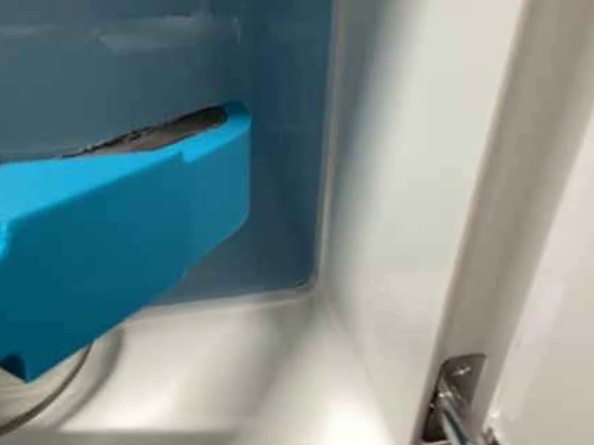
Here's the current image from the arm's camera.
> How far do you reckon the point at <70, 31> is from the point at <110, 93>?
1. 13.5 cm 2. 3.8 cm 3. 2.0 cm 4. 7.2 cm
2
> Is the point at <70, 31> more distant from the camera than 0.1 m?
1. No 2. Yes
2
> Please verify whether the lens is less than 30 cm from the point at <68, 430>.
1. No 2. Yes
2
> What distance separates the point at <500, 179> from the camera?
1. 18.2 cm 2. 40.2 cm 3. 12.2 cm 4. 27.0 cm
3
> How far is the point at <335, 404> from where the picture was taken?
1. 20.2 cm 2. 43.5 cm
1
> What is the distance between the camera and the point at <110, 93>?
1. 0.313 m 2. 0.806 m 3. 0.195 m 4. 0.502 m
1
